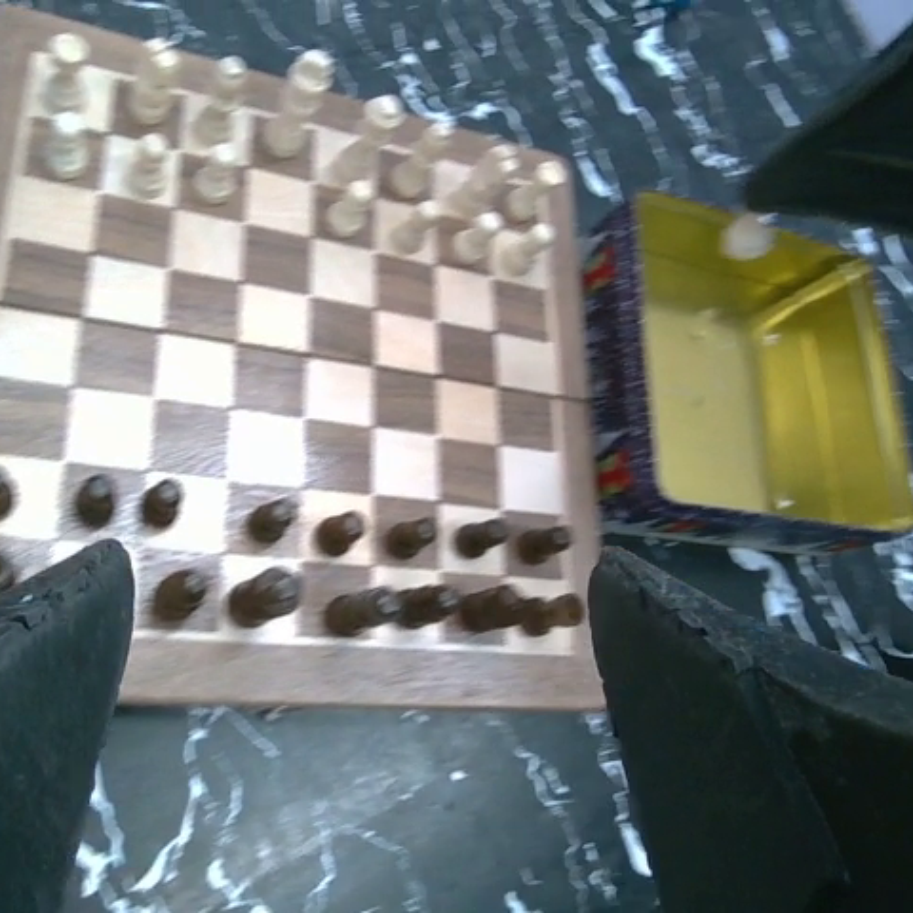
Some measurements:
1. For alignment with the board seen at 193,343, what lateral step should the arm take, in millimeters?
Left: 70 millimeters
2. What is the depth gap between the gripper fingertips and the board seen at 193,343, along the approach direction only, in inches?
~6.7 inches
